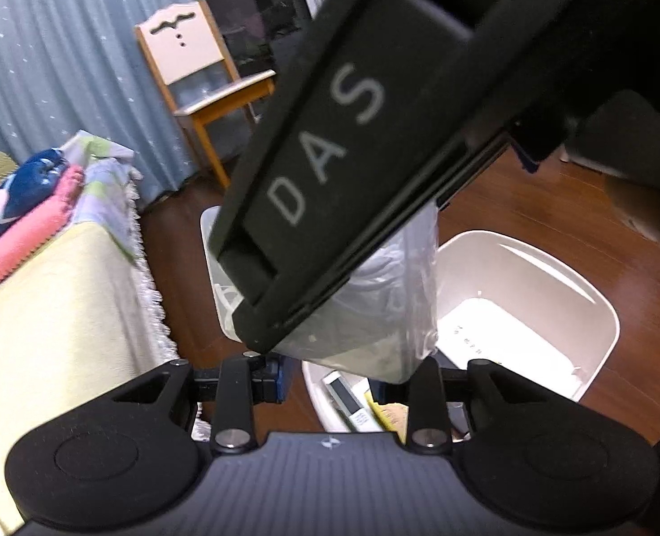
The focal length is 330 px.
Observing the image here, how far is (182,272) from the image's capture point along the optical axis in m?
1.066

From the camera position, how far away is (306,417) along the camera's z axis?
57.7cm

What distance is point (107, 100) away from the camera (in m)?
1.219

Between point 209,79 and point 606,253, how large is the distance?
72.15 inches

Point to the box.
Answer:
(390, 301)

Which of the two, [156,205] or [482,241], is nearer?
[482,241]

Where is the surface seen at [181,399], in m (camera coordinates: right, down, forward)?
(-0.039, 0.035, 0.077)

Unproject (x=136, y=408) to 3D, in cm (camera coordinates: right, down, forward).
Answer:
(-4.5, 3.3, 6.4)

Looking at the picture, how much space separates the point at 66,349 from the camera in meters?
0.258

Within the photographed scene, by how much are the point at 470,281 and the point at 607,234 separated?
61.5 cm

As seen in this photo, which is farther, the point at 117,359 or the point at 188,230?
the point at 188,230

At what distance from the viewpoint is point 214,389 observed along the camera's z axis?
93 millimetres

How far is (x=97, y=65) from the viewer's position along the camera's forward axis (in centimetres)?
110.2

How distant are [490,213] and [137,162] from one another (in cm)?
160.8

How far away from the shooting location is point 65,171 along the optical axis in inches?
27.14

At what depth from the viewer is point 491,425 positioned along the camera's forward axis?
0.059 meters

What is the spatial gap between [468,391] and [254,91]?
145.2 centimetres

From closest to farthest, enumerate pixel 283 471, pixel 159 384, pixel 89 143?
pixel 283 471
pixel 159 384
pixel 89 143
